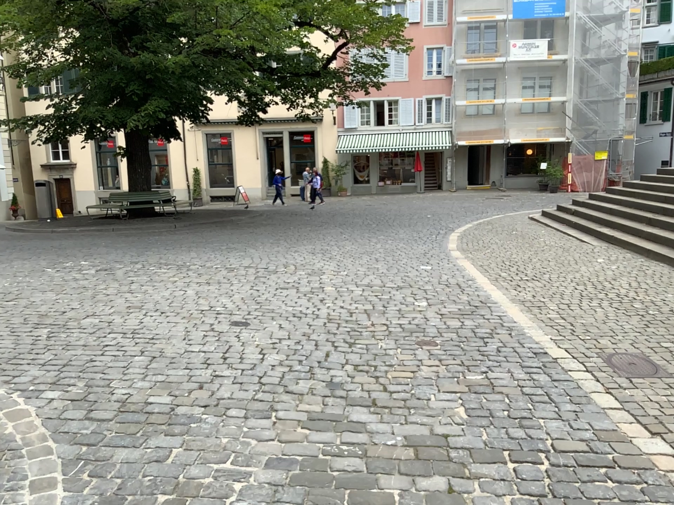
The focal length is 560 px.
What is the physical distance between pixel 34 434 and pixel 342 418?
170cm

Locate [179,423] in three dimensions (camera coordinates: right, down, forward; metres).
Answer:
(-0.86, 0.97, 3.20)

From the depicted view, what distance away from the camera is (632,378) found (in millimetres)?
3947

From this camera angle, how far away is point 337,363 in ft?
14.0

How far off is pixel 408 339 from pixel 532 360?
3.35 ft

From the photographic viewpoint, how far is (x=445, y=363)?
14.0ft

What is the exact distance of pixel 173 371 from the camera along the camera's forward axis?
4023mm

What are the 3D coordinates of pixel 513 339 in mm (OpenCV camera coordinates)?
(1557, 741, 4828)

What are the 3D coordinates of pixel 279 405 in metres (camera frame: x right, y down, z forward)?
(-0.32, 0.94, 3.50)

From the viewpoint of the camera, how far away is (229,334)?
4902 millimetres

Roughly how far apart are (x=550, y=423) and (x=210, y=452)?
1922 mm

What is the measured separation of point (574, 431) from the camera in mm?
3168

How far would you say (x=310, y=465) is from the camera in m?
2.78

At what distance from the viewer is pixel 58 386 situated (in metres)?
3.76

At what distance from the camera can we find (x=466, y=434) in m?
3.13

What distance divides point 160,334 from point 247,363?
3.60 ft

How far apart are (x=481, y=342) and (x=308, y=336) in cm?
148
